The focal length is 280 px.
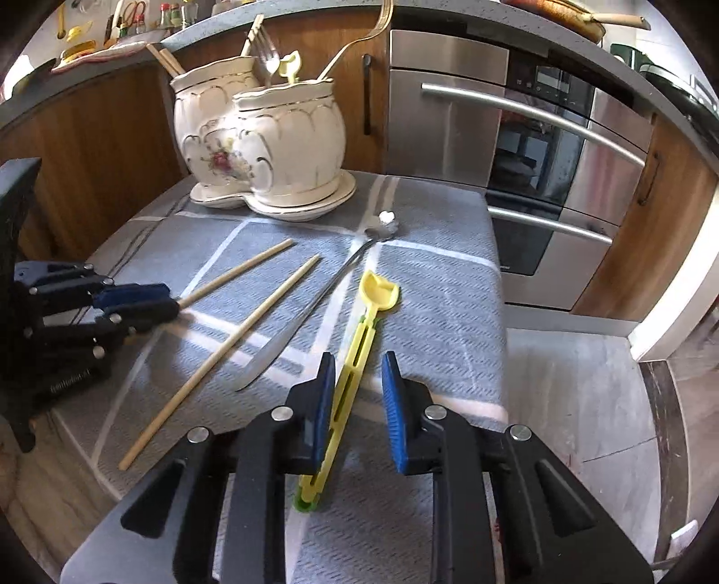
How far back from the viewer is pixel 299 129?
164 millimetres

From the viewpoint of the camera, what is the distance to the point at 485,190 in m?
0.477

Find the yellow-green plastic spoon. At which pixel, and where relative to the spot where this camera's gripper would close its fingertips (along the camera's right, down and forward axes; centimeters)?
[355, 360], offset (-0.1, -0.3, 1.0)

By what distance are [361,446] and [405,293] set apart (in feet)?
0.321

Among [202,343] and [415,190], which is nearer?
[202,343]

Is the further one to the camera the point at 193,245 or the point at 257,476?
the point at 193,245

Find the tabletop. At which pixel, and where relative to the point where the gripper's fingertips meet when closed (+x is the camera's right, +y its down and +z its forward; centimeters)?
(450, 288), offset (6.0, -4.1, 4.6)

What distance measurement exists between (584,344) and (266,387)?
1.003 m

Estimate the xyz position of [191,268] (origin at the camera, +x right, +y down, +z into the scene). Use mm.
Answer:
(-134, -21, 197)

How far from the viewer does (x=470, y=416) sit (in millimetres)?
116

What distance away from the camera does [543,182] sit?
431 mm

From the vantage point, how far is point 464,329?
0.152 meters

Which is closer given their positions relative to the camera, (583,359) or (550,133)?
(550,133)

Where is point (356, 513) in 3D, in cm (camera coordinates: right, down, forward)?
(0.0, 9.0, 8.8)

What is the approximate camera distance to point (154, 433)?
0.344 ft

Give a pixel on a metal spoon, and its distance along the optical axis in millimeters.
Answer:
(315, 306), 168 millimeters

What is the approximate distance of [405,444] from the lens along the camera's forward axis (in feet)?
0.223

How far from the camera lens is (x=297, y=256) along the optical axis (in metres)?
0.202

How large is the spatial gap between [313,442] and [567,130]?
1.805ft

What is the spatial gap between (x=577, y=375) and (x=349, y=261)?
0.851 meters
